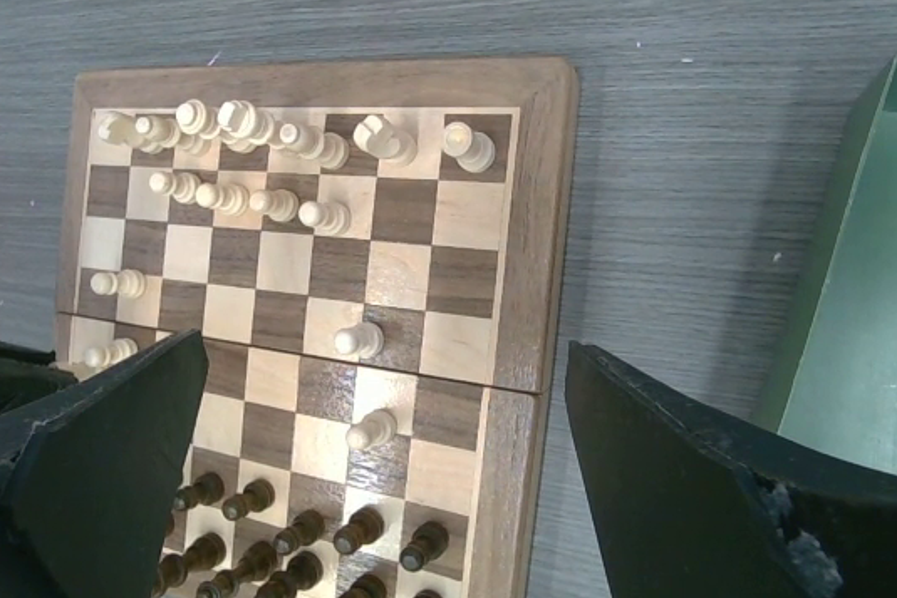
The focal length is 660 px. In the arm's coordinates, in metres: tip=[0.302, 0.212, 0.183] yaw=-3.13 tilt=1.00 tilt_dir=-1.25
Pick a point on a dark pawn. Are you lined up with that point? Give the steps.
Dark pawn: at (302, 573)
Spot straight below the gripper: (526, 338)
Error right in the picture ≈ -0.103 m
Error up in the picture ≈ -0.112 m
Picture right, in the arm's axes = (cos(yaw), sin(yaw)) = (cos(-3.13), sin(-3.13)) = (-1.000, -0.012)
Picture up, in the arm's axes = (-sin(yaw), cos(yaw)) = (0.012, -1.000)
Move = error right · picture right + error up · picture up = -0.103 · (-1.000, -0.012) + (-0.112) · (0.012, -1.000) = (0.102, 0.113) m
Goal = tip + move = (0.302, 0.212) + (0.102, 0.113) = (0.404, 0.325) m
Length of the move = √(0.102² + 0.113²) = 0.152 m
Lined up (within 0.02 m)? 0.152 ≥ 0.02, so no
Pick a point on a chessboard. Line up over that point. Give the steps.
Chessboard: at (445, 258)
Spot straight below the gripper: (526, 338)
Error right in the picture ≈ -0.036 m
Error up in the picture ≈ 0.034 m
Picture right, in the arm's axes = (cos(yaw), sin(yaw)) = (cos(-3.13), sin(-3.13)) = (-1.000, -0.012)
Picture up, in the arm's axes = (-sin(yaw), cos(yaw)) = (0.012, -1.000)
Move = error right · picture right + error up · picture up = -0.036 · (-1.000, -0.012) + 0.034 · (0.012, -1.000) = (0.036, -0.034) m
Goal = tip + move = (0.302, 0.212) + (0.036, -0.034) = (0.338, 0.178) m
Length of the move = √(0.036² + (-0.034)²) = 0.050 m
Lined up already (within 0.02 m)? 0.050 ≥ 0.02, so no
